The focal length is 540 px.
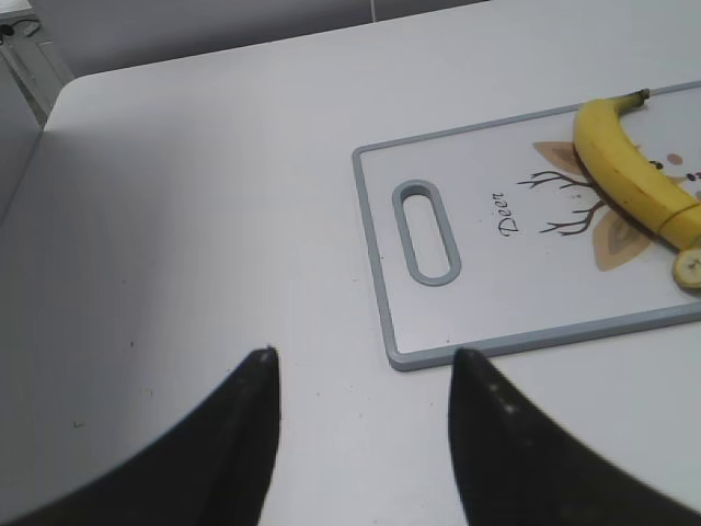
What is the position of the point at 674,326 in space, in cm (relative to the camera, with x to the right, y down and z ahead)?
(20.4, 5.1, 34.4)

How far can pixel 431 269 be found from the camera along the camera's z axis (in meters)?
0.390

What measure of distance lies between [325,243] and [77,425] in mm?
212

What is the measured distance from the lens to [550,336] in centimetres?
34.3

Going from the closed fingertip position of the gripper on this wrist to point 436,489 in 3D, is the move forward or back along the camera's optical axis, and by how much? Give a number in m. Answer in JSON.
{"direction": "forward", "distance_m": 0.183}

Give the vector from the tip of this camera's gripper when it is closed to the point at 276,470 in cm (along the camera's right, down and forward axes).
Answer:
(-4.6, 10.3, 20.2)

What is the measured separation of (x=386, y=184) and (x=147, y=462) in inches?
15.17

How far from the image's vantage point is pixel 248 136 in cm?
52.4

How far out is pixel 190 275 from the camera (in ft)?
1.398

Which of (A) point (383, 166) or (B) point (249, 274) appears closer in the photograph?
(B) point (249, 274)

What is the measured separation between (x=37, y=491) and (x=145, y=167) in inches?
11.45

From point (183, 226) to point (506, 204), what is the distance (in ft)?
0.875

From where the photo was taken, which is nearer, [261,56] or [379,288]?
[379,288]

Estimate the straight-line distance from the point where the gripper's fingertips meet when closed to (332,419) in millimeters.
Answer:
230

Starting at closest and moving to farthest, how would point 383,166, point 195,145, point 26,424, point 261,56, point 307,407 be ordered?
point 307,407, point 26,424, point 383,166, point 195,145, point 261,56

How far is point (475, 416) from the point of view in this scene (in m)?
0.110

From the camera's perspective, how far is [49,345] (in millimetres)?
404

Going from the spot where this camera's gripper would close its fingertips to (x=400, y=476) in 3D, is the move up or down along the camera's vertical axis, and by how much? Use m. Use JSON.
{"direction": "down", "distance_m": 0.101}

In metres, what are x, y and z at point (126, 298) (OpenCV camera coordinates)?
(-0.174, 0.042, 0.421)

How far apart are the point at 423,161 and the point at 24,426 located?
1.163ft

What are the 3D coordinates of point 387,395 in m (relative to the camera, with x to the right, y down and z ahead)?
(0.023, 0.095, 0.341)

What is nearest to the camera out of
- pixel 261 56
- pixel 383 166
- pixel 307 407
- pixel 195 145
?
pixel 307 407

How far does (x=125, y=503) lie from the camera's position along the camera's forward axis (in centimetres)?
6.5

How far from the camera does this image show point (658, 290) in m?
0.354

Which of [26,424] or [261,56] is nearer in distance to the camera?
[26,424]

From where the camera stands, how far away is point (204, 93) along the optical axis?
1.901 feet

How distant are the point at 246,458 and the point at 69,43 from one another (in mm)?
666
